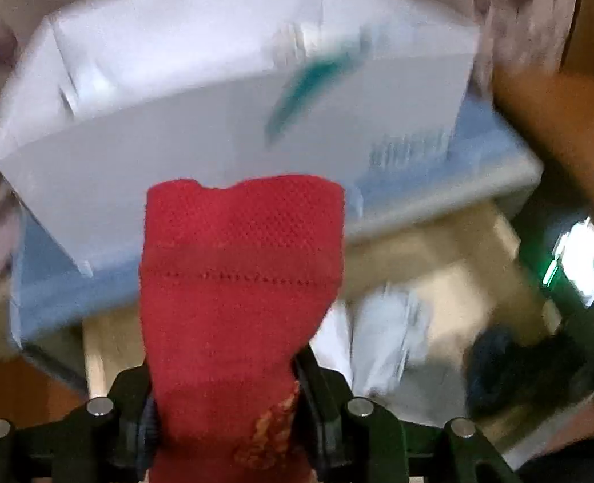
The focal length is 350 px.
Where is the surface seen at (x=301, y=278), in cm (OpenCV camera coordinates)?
(0.1, 0.9, 8.4)

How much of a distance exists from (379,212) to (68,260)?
0.217 meters

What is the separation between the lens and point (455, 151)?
26.5 centimetres

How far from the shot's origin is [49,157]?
0.428 feet

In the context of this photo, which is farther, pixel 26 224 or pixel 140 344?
pixel 140 344

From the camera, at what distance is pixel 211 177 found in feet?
0.632

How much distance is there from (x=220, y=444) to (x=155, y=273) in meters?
0.048

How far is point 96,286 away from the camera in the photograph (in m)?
0.192

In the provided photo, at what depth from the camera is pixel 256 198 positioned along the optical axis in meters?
0.084

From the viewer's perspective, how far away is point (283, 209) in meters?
0.083

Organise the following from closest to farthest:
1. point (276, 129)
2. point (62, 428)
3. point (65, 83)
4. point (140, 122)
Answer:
point (62, 428), point (140, 122), point (276, 129), point (65, 83)

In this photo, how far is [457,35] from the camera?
184 millimetres

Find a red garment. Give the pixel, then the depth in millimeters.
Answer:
(235,308), 81 millimeters

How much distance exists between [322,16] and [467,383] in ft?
1.301

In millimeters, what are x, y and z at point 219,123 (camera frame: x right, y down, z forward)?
(-37, -59, 165)

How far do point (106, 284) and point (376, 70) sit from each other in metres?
0.207

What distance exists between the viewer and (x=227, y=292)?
0.081 meters

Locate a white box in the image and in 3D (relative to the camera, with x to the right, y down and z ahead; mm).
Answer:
(212,91), at (-36, -69, 148)

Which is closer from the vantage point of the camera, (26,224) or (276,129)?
(276,129)
